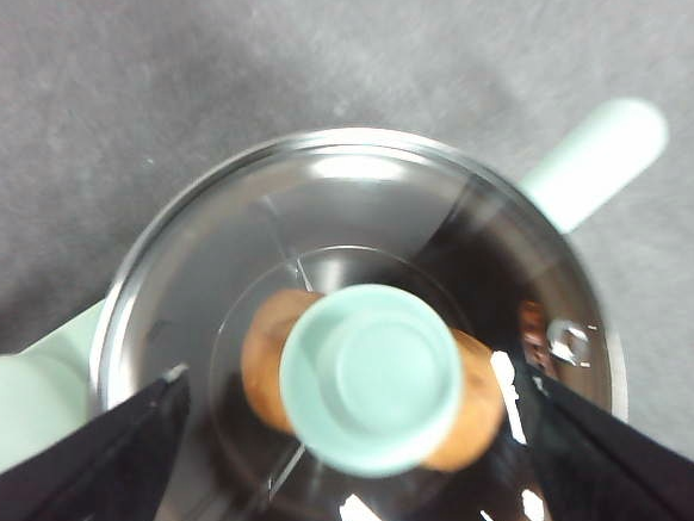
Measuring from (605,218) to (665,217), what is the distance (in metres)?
0.040

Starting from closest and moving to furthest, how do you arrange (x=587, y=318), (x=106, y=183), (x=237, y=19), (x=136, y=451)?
(x=136, y=451) < (x=587, y=318) < (x=106, y=183) < (x=237, y=19)

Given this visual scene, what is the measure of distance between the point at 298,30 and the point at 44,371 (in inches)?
9.76

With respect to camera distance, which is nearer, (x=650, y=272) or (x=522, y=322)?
(x=522, y=322)

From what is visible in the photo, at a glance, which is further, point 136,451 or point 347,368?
point 347,368

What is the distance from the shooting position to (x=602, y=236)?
0.338 m

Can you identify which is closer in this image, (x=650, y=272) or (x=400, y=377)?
(x=400, y=377)

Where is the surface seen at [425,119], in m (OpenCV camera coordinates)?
(0.050, -0.090, 0.343)

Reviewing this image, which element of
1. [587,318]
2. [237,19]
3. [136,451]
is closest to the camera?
[136,451]

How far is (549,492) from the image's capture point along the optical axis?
10.6cm

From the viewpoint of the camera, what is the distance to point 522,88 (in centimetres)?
35.4

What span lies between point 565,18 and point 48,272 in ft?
1.192

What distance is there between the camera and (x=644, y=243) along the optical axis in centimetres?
33.9

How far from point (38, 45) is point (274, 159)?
24.0cm

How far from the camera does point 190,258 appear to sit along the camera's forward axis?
179 mm

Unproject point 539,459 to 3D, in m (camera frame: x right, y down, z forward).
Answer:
(0.038, 0.039, 0.108)

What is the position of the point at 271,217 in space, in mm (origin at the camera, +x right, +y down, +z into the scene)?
(-27, -16, 195)

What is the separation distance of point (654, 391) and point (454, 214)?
211 millimetres

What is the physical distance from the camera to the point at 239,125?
33.1 cm

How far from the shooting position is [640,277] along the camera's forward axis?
1.098ft

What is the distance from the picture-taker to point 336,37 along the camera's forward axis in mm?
349

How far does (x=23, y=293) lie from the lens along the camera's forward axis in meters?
0.299

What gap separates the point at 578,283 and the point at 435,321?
66 mm
